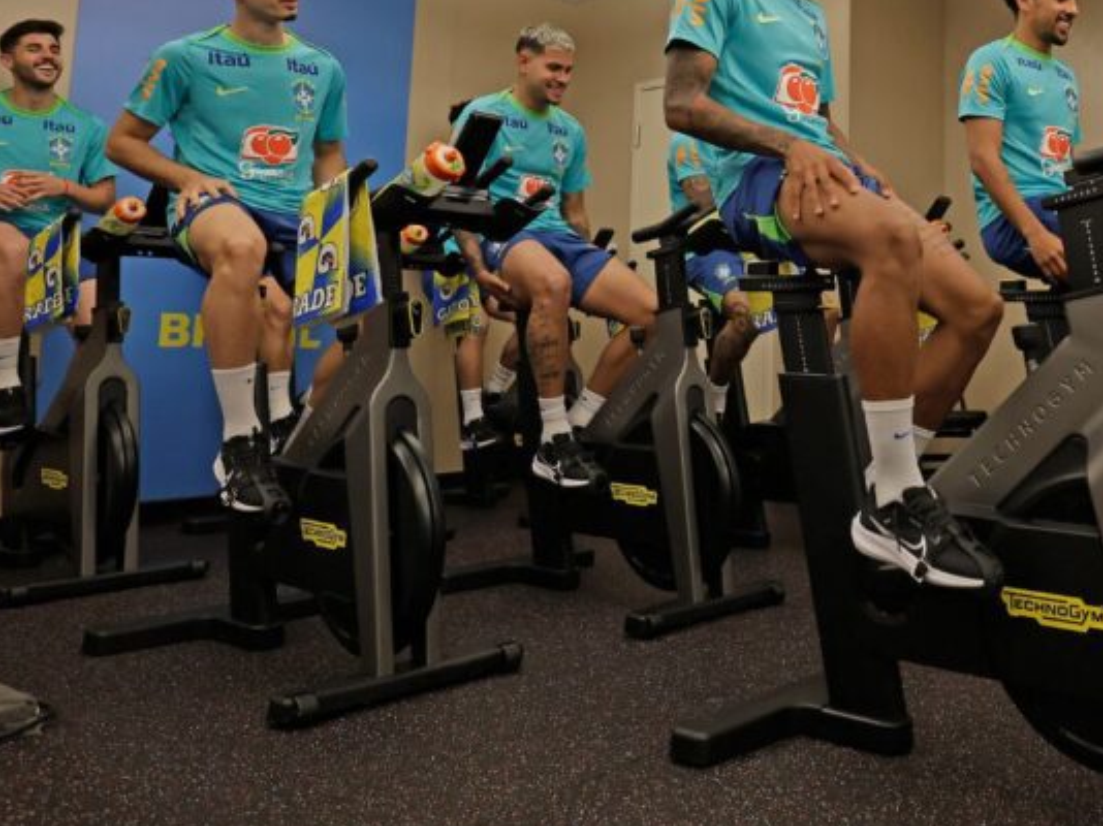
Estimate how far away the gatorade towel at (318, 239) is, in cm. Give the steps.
Opposite edges: (322, 185), (319, 324)
Actual span: about 26.9 cm
Apparent span = sqrt((322 - 319)^2 + (324 - 185)^2) = 139 px
Focal length: about 1030 px
Distance = focal length * actual span / apparent span = 1030 * 26.9 / 139 = 199.3 cm
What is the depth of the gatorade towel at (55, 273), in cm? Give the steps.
Opposite edges: (53, 222), (51, 326)
Actual span: about 31.4 cm
Apparent span = sqrt((53 - 51)^2 + (326 - 222)^2) = 104 px
Distance = focal length * actual span / apparent span = 1030 * 31.4 / 104 = 311.0 cm
